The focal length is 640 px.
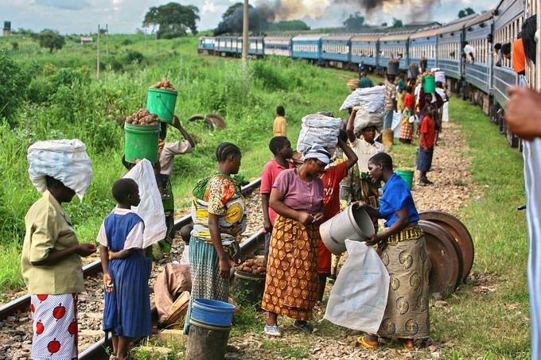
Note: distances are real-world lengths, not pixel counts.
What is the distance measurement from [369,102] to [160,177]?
267cm

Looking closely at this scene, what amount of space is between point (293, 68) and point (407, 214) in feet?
94.0

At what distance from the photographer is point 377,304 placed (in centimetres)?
525

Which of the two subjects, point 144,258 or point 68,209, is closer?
point 144,258

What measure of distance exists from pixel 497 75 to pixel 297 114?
759cm

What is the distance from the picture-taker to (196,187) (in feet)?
17.1

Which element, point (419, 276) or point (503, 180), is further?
point (503, 180)

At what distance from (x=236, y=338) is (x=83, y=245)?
1.89 m

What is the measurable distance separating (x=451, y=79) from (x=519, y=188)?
21.7 m

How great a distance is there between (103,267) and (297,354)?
5.54 ft

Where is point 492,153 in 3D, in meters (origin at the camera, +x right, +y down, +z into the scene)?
(5.24, -0.62, 15.20)

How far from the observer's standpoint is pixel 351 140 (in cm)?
717

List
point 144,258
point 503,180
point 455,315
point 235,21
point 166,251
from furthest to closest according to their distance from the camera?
point 235,21, point 503,180, point 166,251, point 455,315, point 144,258

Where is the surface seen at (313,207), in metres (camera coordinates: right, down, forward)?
(0.36, 0.23, 5.40)

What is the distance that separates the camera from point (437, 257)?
259 inches

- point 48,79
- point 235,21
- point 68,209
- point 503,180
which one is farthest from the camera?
point 235,21

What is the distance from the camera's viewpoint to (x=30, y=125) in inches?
552

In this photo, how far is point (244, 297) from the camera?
6.38 meters

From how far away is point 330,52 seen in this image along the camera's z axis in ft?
157

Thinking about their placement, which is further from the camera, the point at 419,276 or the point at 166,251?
the point at 166,251

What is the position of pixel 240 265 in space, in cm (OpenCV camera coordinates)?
(-31, 89, 669)

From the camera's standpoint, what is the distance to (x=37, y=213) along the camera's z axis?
413 centimetres

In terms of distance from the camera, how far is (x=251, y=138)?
59.8 feet
